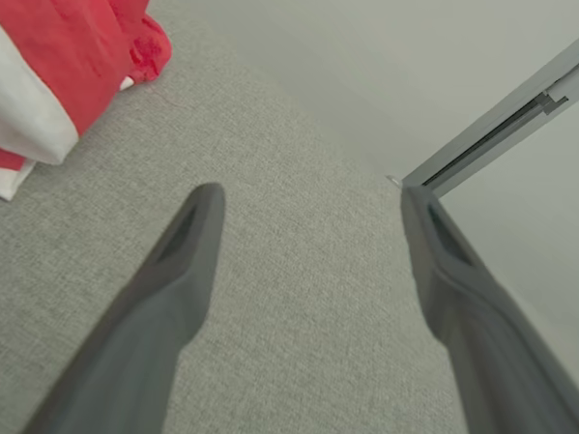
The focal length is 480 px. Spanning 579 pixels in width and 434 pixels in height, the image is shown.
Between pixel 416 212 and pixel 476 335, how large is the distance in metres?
0.029

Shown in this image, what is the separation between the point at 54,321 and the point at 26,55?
0.094 meters

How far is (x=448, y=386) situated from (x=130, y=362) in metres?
0.264

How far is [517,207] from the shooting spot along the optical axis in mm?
736

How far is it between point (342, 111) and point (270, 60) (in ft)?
0.431

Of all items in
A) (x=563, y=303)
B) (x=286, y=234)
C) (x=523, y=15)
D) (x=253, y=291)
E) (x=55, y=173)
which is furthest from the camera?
(x=563, y=303)

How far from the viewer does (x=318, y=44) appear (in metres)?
0.651

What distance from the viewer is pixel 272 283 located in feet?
0.822

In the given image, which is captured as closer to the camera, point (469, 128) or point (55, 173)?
point (55, 173)

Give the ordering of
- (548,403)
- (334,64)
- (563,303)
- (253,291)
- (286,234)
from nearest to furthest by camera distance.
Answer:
(548,403)
(253,291)
(286,234)
(334,64)
(563,303)

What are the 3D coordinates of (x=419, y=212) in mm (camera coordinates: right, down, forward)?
(26, -1, 92)

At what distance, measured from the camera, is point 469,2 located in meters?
0.570

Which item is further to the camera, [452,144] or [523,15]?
[452,144]

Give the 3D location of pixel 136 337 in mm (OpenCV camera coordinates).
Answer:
(-22, 17, 73)

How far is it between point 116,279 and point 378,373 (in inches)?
5.67

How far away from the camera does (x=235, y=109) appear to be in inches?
12.92

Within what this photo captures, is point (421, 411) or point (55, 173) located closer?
point (55, 173)

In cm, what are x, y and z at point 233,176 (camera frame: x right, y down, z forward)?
(-3.3, -2.4, 28.2)

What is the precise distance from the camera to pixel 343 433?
22.6 centimetres

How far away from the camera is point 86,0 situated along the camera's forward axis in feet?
0.636

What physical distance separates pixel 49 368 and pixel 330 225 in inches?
7.27

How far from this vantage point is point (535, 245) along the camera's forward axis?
0.767 meters

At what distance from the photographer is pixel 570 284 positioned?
787 millimetres
